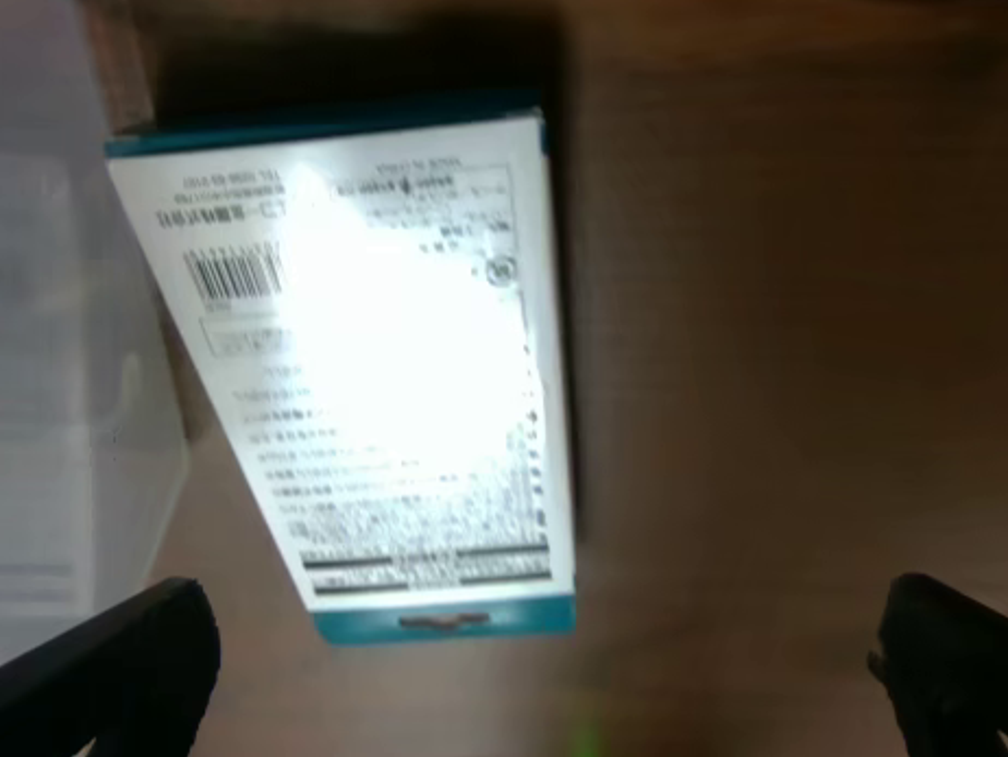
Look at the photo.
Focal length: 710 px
Seen from the camera, the box at (345, 232) lies at a depth of 5 in.
The box at (345, 232) measures 3 in across.
